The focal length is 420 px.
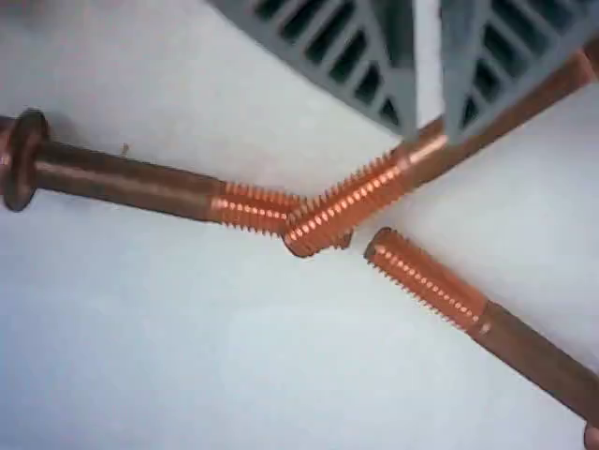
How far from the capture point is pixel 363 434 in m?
0.16

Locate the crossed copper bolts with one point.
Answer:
(356, 201)

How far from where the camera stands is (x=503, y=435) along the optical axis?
16.5 cm

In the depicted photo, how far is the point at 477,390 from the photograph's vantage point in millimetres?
171

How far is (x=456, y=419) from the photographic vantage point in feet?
0.54
